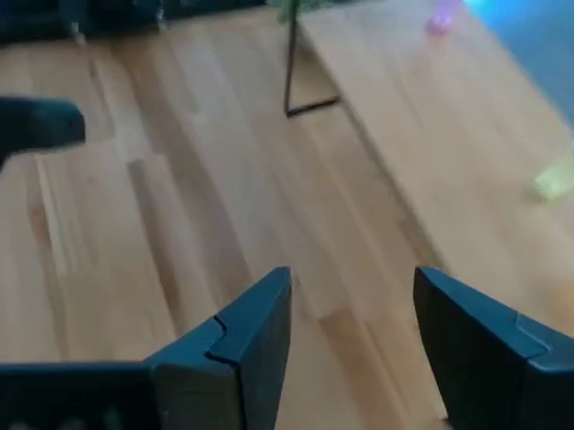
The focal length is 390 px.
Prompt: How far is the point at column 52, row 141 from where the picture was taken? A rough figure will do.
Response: The range from the camera to the point at column 52, row 141 is 240 millimetres.

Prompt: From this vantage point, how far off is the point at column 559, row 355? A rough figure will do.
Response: The distance between the lens and the point at column 559, row 355 is 55 millimetres.

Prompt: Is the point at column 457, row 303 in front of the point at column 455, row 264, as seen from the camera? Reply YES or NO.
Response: YES

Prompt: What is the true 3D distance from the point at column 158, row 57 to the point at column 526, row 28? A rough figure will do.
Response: The real-world distance between the point at column 158, row 57 and the point at column 526, row 28 is approximately 2160 millimetres.

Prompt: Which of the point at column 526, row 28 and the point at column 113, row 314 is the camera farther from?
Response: For the point at column 526, row 28 versus the point at column 113, row 314, the deeper object is the point at column 526, row 28.

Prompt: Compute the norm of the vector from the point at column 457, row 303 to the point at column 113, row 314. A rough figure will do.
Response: The estimated distance from the point at column 113, row 314 to the point at column 457, row 303 is 374 millimetres.

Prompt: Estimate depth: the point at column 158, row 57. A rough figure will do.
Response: The z-distance from the camera to the point at column 158, row 57 is 534 millimetres.

